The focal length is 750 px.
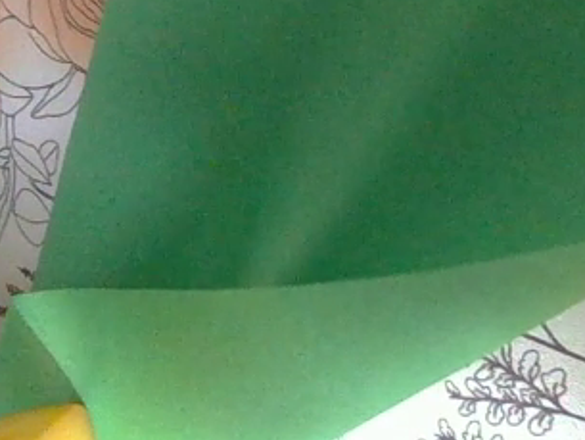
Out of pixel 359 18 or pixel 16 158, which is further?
pixel 16 158

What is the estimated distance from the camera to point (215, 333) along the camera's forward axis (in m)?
0.095

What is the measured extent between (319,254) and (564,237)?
0.099 ft

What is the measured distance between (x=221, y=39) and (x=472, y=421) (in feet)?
0.197

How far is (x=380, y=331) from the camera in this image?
0.300ft

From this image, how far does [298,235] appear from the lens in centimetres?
9.6

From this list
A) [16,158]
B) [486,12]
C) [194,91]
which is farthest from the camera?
[16,158]

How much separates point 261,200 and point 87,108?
1.27 inches

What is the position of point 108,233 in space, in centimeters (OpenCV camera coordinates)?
(-2.7, 0.2, 11.4)

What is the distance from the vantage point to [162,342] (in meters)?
0.097

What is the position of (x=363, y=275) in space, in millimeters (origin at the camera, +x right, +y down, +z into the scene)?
(9, 7, 91)

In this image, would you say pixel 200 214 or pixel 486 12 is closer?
pixel 486 12

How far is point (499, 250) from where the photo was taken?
8.3cm

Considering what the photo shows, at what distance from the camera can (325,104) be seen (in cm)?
9.0

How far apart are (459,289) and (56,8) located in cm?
7.3

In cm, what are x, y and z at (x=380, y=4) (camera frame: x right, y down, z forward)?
(1.0, -2.5, 8.4)

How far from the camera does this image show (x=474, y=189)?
0.274ft

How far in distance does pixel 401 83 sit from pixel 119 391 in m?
0.053

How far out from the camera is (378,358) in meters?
0.093

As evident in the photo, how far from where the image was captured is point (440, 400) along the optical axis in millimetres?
102

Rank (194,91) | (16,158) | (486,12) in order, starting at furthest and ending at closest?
1. (16,158)
2. (194,91)
3. (486,12)

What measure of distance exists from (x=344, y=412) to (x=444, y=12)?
0.167 feet
